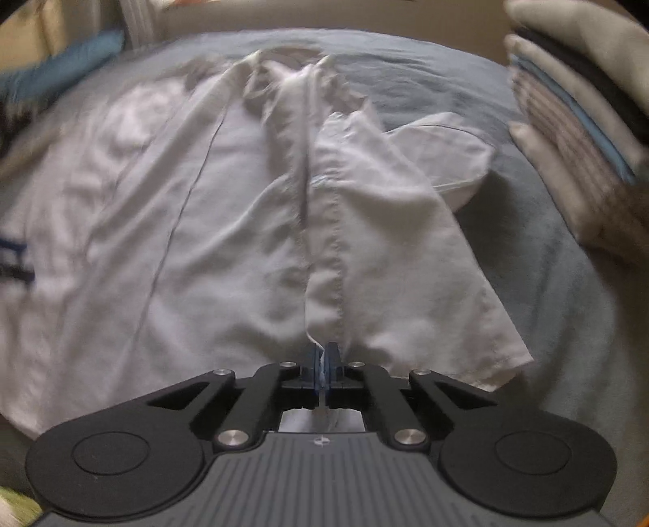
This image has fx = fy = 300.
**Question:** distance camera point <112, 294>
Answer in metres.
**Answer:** ~0.190m

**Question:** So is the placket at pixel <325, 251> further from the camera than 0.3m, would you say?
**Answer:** No

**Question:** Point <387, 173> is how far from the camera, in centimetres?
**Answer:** ~23.1cm

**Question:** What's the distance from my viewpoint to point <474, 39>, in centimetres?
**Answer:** ~93.9cm

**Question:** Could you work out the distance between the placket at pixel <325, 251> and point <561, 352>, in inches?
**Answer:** ~7.2in

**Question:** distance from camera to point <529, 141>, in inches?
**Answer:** ~12.0in

